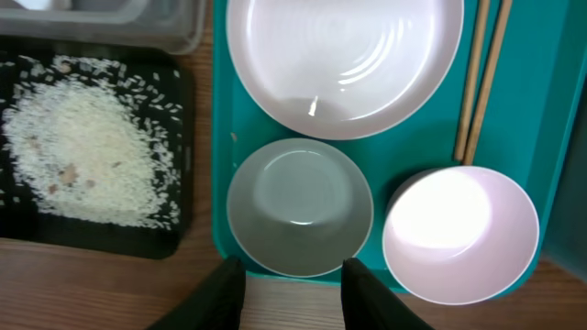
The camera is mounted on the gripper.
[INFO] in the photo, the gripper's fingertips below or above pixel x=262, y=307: above
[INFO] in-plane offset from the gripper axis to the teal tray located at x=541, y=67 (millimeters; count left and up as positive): (-209, 37)
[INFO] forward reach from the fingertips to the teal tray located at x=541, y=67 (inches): 7.5
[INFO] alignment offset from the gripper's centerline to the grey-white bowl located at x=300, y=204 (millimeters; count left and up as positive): (-6, -88)
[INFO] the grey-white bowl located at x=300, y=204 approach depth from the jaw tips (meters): 0.171
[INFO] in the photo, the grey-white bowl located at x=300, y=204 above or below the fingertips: above
